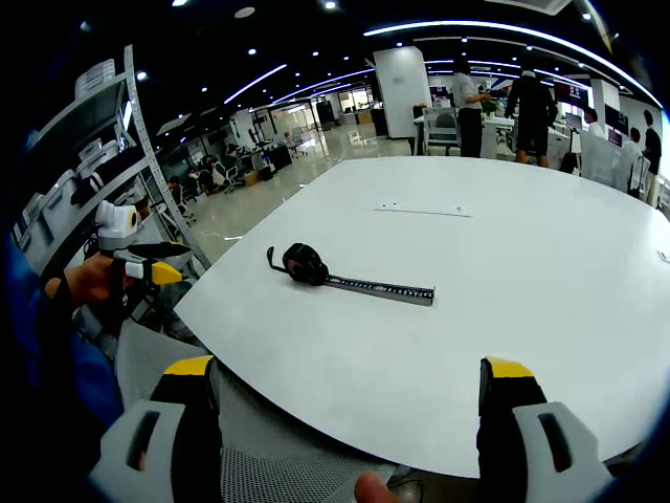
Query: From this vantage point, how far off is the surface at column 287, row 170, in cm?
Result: 459.1 cm
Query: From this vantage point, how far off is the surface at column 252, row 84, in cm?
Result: 407.7 cm
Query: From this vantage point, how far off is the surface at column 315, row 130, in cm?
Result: 539.9 cm
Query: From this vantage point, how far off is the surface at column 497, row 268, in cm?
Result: 37.6 cm
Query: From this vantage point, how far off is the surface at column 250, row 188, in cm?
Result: 431.6 cm
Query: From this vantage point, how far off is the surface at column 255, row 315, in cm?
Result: 44.3 cm
